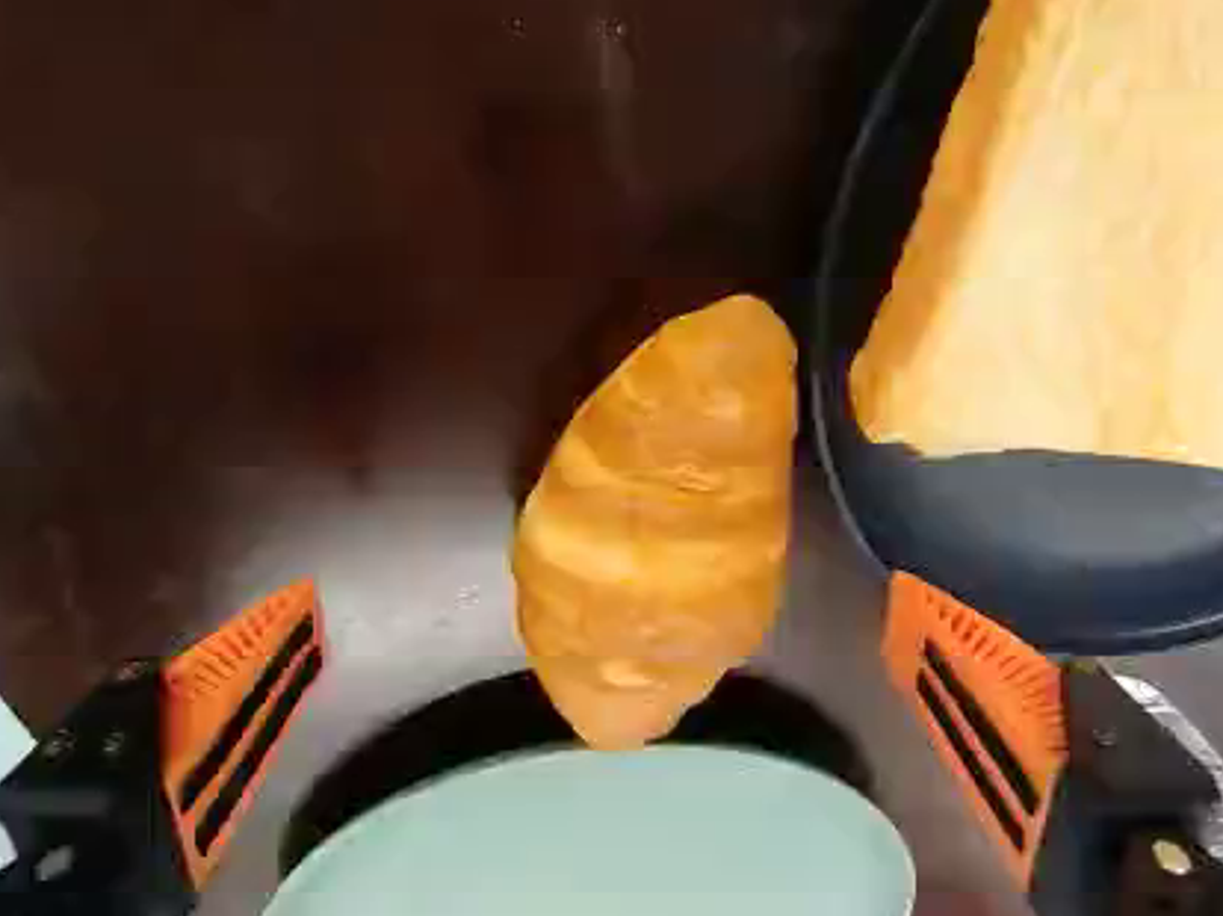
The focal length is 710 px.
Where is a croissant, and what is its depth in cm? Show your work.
Pixel: (666, 521)
Edges: (522, 514), (791, 527)
Span in the image = sqrt((791 - 522)^2 + (527 - 514)^2) = 269 px
Physical span: about 6.5 cm
Depth = focal length * physical span / span in the image = 710 * 6.5 / 269 = 17.2 cm
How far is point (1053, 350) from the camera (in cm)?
14.4
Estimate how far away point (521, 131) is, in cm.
14.9
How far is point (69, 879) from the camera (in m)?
0.098
